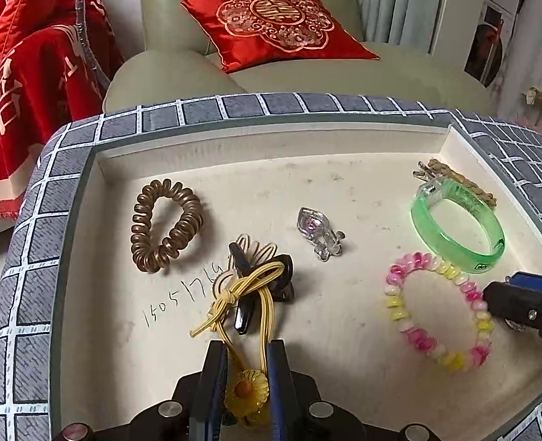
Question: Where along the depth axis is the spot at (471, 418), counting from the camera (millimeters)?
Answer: 105

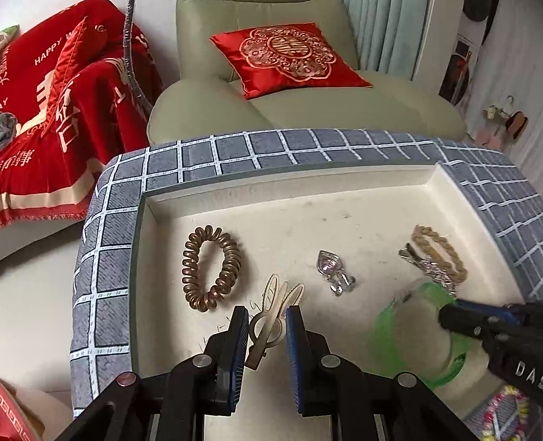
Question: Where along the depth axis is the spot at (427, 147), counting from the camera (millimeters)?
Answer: 307

